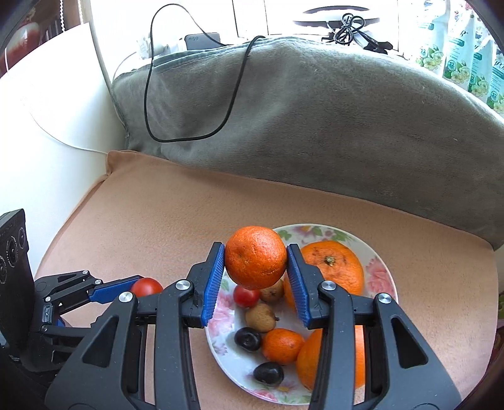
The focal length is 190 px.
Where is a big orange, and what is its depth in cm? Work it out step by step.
Pixel: (254, 252)
Edge pixels: (255, 226), (255, 289)
Size in pixels = 289 - 226 = 63 px
Physical size ≈ 3.8 cm
Distance = focal length × physical size / size in pixels = 190 × 3.8 / 63 = 11.5 cm
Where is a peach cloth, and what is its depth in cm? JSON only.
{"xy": [153, 218], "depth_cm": 27.0}
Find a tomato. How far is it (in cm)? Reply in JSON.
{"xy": [245, 298], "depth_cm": 15.2}
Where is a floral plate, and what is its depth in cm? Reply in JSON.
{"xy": [238, 363], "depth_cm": 11.8}
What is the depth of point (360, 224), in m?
0.21
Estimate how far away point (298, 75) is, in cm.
14.9
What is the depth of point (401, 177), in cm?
17.0
